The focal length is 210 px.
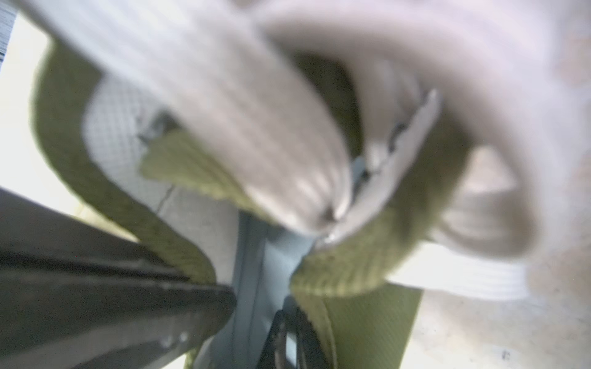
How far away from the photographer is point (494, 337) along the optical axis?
9.0 cm

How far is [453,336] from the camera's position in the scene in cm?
9.5

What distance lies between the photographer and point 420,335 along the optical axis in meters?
0.100

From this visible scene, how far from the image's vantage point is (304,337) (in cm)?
7.4

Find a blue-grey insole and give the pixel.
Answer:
[250, 271]

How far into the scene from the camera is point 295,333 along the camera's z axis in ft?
0.281

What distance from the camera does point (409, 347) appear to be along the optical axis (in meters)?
0.102
